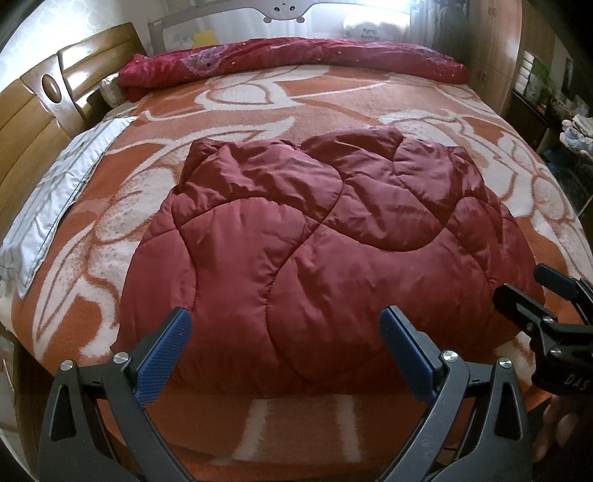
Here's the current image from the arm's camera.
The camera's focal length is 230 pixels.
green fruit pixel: not in frame
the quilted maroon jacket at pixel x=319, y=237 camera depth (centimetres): 18.8
